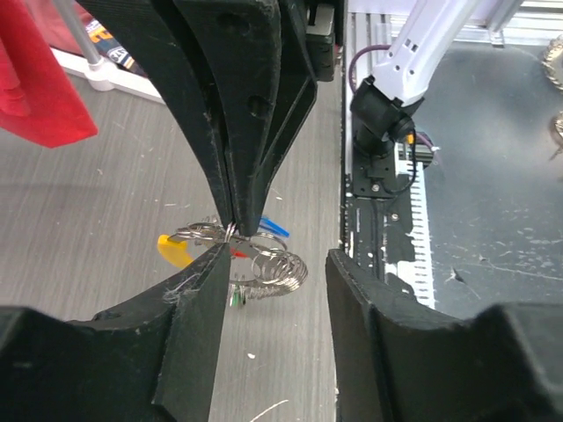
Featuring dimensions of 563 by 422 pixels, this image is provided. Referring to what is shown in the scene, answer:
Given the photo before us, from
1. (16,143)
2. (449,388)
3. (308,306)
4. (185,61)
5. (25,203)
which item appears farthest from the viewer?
(16,143)

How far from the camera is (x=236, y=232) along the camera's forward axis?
17.0cm

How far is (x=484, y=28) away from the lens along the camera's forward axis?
2.224 feet

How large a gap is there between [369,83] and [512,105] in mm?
342

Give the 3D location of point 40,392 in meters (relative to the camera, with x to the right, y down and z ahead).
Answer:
(-0.027, 0.021, 0.039)

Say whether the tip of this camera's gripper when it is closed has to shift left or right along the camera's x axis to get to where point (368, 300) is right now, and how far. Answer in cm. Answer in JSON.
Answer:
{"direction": "right", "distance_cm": 2.4}

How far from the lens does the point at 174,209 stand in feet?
1.76

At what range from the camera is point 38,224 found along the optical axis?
0.53 m

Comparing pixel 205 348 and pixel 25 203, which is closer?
pixel 205 348

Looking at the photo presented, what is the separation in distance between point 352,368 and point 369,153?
0.50m

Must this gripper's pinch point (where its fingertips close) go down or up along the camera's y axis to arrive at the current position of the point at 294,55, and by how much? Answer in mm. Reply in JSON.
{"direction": "up", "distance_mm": 72}

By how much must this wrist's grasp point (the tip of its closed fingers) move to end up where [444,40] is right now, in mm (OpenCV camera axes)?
(181, -206, 224)

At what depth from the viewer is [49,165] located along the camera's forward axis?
563mm

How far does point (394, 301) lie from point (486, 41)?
0.78 metres

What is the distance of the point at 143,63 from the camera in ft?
0.33

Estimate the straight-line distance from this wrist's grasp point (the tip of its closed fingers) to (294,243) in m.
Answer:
0.37

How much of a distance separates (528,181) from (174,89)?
625mm

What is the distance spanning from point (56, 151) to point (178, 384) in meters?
0.62

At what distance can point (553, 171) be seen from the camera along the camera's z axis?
563 mm

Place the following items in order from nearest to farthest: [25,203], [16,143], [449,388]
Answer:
[449,388]
[25,203]
[16,143]

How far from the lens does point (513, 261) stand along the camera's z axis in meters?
0.51

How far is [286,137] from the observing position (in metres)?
0.17

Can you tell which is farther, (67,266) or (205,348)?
(67,266)

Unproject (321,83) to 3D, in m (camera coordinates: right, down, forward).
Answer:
(0.073, -0.237, 0.628)

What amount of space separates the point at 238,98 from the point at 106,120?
582 mm

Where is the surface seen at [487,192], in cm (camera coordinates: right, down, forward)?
(33.2, -3.2, 55.0)

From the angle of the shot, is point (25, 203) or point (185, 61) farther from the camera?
point (25, 203)
